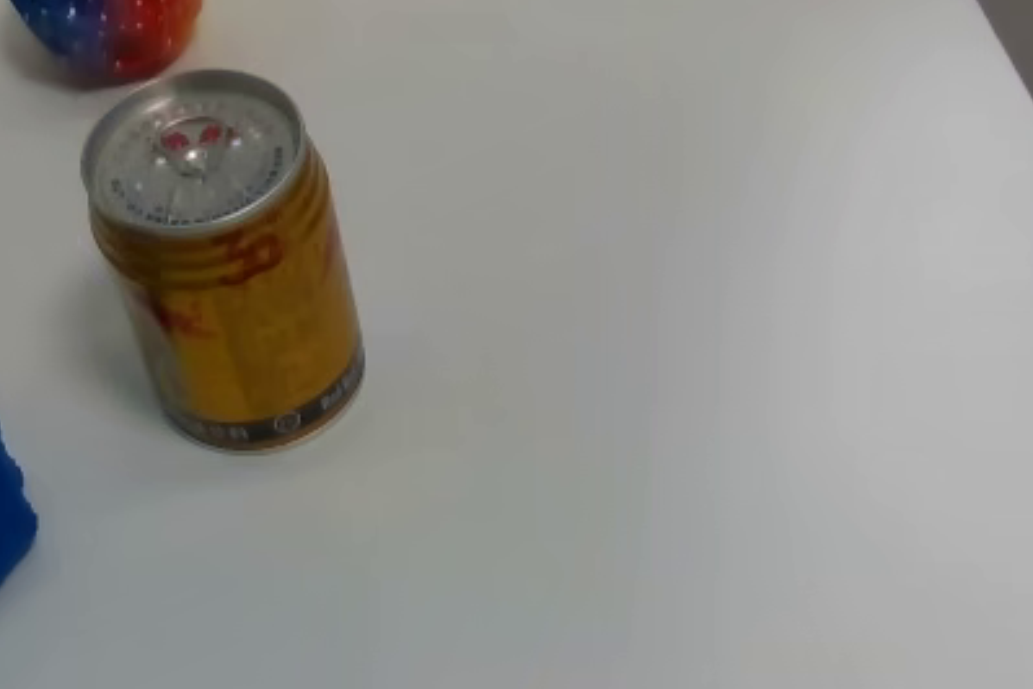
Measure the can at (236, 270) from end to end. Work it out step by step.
Actual size ≈ 10.9 cm
Opposite edges: (160, 78), (303, 436)
Apparent size = √((303 - 160)² + (436 - 78)²) = 386 px
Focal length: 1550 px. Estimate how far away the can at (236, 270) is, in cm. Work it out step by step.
Depth = focal length · actual size / apparent size = 1550 · 10.9 / 386 = 43.8 cm
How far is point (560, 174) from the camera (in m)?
0.538
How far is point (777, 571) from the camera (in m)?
0.432
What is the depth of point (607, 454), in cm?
46.3
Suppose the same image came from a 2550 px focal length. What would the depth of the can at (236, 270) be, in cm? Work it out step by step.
Depth = focal length · actual size / apparent size = 2550 · 10.9 / 386 = 72.0 cm
